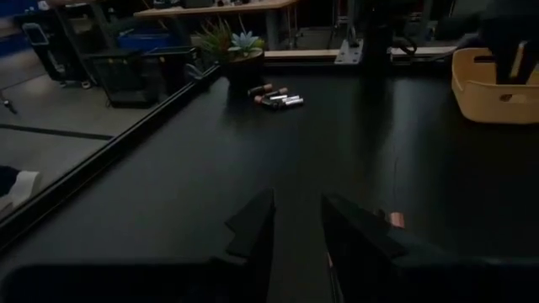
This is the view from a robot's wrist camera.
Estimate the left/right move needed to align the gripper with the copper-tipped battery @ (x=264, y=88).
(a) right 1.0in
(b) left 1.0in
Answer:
b
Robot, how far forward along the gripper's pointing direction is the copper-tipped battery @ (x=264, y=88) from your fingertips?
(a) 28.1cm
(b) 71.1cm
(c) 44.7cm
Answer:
c
